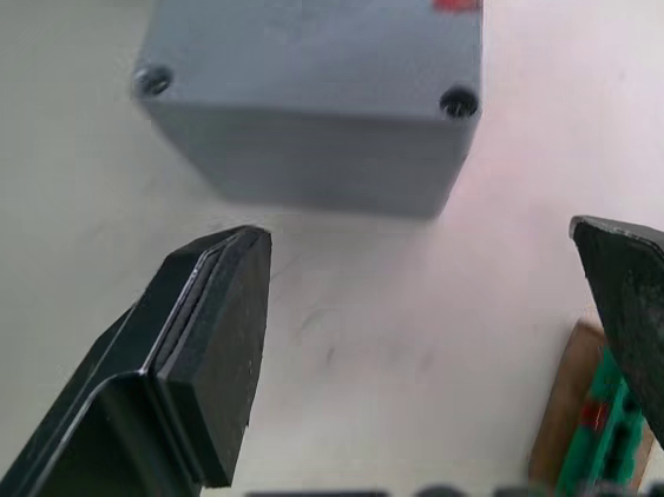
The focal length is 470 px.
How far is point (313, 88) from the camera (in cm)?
9.5
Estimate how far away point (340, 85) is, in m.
0.10
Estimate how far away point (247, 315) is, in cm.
8.0
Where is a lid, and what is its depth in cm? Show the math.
Location: (309, 14)
Endpoints: (150, 26), (480, 26)
Span in pixels = 480 - 150 = 330 px
Physical span ≈ 7.0 cm
Depth = focal length * physical span / span in pixels = 470 * 7.0 / 330 = 10.0 cm
